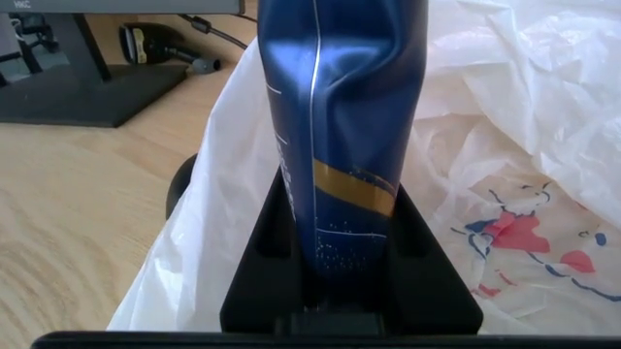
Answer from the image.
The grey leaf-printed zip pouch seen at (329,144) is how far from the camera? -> I can't spot any grey leaf-printed zip pouch.
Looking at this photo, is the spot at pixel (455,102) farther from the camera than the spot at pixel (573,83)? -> Yes
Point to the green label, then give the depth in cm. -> I don't see any green label in this image.
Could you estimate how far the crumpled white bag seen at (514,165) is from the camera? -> 22.0 cm
